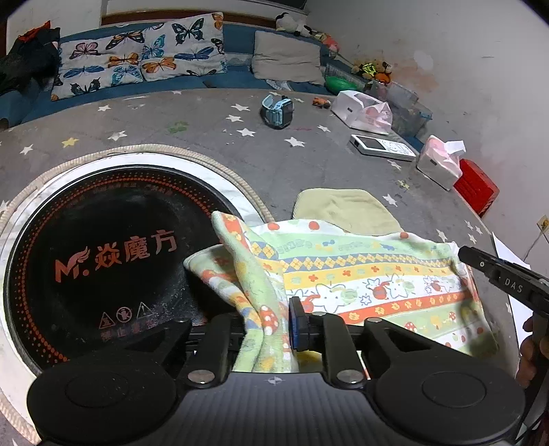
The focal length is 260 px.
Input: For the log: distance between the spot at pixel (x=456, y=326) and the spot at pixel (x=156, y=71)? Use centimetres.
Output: It's about 174.4 centimeters.
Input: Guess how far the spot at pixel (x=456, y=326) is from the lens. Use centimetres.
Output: Somewhere near 19.6 centimeters.
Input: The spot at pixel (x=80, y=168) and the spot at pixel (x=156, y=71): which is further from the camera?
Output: I'd go with the spot at pixel (x=156, y=71).
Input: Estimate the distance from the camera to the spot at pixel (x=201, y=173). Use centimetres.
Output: I'd estimate 26.1 centimeters.
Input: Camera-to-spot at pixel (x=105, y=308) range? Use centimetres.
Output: Roughly 15.1 centimeters from the viewpoint.
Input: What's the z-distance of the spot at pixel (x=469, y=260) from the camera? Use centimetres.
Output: Roughly 20.0 centimeters from the viewpoint.
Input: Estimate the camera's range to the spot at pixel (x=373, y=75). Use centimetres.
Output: Depth: 161.5 centimeters.
